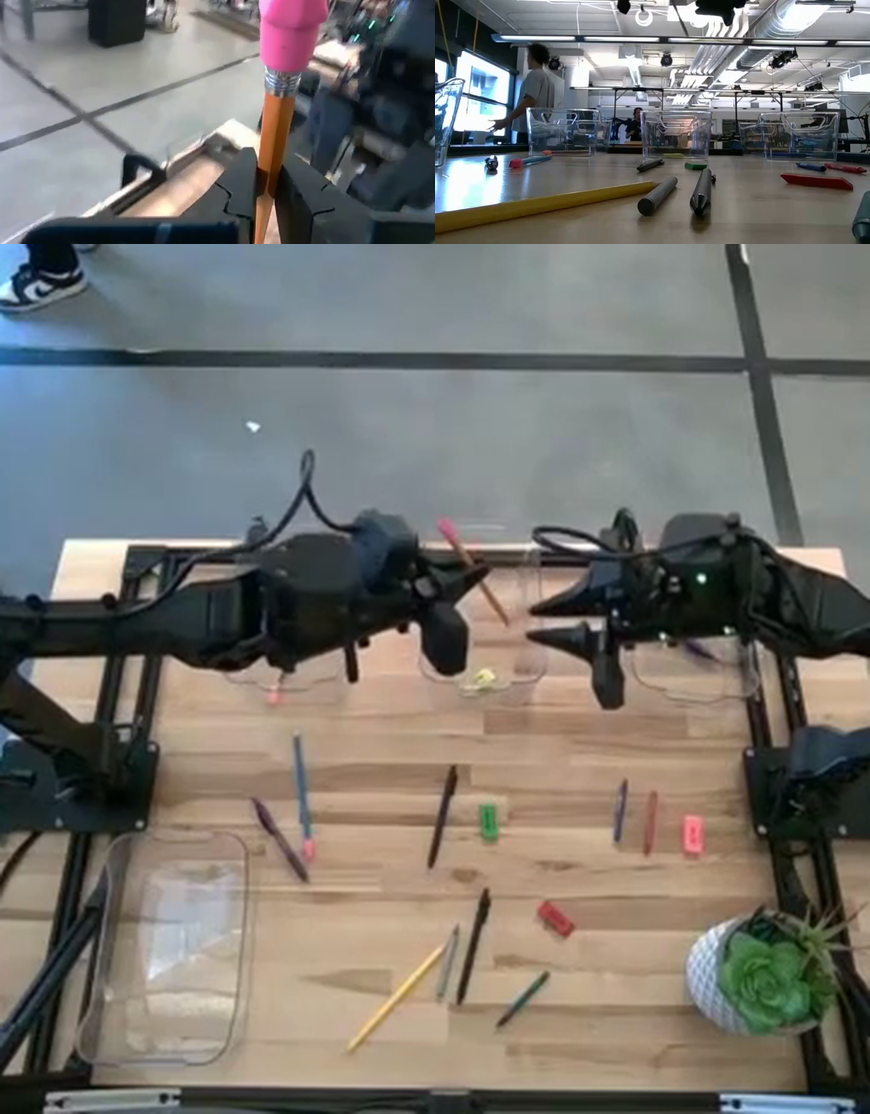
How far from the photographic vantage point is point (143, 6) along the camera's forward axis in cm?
340.0

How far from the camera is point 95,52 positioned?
3.152 m

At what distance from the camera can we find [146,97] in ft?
8.575

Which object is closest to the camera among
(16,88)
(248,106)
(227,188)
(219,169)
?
(227,188)

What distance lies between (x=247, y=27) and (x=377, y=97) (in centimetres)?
517.9

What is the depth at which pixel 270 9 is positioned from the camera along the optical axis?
0.063 metres

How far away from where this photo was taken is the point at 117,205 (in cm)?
53.9

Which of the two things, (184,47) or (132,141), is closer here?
(132,141)

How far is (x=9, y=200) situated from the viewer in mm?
1524

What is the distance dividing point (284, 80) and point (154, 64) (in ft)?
10.757

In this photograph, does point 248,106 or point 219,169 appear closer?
point 219,169

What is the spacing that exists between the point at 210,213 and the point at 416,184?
18.4 centimetres

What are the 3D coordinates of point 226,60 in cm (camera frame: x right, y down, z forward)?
(12.3, -83.0, 378.9)

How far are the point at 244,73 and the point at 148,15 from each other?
168.2 cm

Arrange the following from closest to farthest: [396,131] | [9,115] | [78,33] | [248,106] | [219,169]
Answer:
[396,131], [219,169], [9,115], [248,106], [78,33]

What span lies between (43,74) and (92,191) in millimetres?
1475

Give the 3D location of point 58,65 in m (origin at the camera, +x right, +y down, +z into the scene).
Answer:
(-1.485, -0.534, 2.761)

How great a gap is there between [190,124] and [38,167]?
42.40 inches

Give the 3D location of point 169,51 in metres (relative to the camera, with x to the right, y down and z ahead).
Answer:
(-0.594, -0.898, 3.635)

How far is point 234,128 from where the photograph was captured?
2.753 ft

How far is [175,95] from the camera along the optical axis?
2751mm

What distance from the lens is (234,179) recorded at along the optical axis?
0.078 m

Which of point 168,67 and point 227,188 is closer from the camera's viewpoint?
point 227,188
